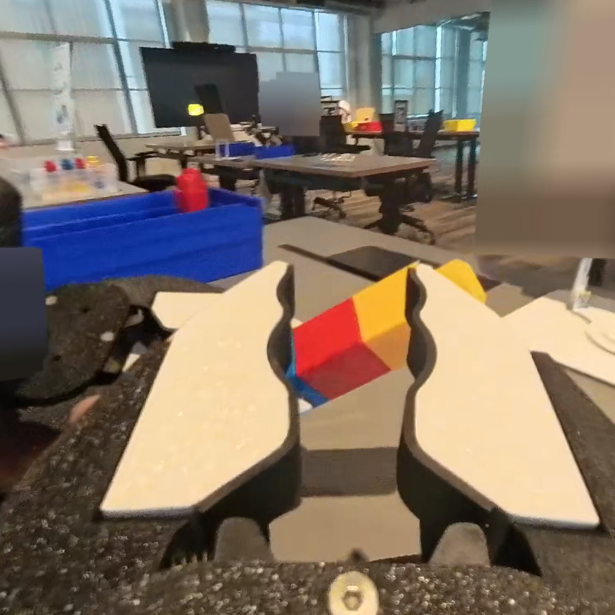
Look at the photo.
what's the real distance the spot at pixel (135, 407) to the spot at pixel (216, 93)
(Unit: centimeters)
393.5cm
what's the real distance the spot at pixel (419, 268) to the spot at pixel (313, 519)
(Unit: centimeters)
18.8cm
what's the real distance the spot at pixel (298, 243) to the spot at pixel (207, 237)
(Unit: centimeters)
22.3cm
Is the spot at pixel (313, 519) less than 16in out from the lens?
yes
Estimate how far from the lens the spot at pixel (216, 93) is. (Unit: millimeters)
3541mm
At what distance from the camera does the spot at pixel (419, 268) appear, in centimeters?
11.4cm
